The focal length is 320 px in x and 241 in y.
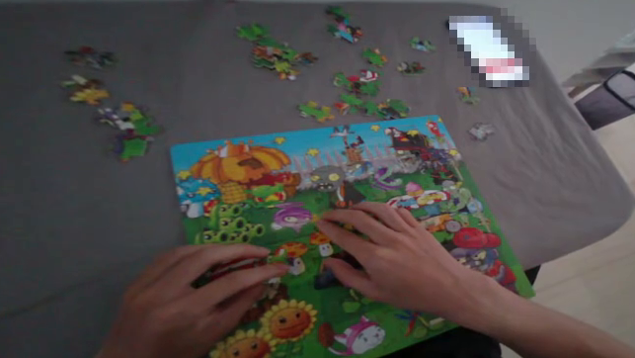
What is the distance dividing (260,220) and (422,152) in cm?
19.9

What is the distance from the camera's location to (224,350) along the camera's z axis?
278 millimetres

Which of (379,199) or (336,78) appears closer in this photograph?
(379,199)

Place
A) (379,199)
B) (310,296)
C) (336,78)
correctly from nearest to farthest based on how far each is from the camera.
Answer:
(310,296)
(379,199)
(336,78)

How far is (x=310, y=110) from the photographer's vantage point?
37.5 centimetres

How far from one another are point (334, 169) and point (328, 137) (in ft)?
0.171

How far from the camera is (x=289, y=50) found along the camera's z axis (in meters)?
0.402

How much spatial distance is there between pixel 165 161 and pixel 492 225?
344 mm

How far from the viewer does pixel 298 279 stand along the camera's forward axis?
11.84 inches

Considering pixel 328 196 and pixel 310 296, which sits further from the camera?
pixel 328 196

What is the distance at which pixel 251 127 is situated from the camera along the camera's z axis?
36.3 centimetres

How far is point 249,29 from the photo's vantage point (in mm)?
410

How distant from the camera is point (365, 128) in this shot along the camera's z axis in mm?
367

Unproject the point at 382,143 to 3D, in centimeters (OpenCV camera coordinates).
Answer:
(7.6, -5.6, 36.1)

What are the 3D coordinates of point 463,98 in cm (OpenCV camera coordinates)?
(19.5, -14.6, 38.9)

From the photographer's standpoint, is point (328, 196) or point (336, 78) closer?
point (328, 196)

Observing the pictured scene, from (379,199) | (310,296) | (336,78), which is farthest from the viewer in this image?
(336,78)

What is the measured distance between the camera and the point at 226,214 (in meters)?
0.325

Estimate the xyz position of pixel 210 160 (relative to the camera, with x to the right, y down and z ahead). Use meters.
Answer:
(-0.099, -0.025, 0.346)

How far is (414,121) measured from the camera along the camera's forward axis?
0.375 m

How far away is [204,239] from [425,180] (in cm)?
22.6

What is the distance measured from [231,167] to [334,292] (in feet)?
0.614

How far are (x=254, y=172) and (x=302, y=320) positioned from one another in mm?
184
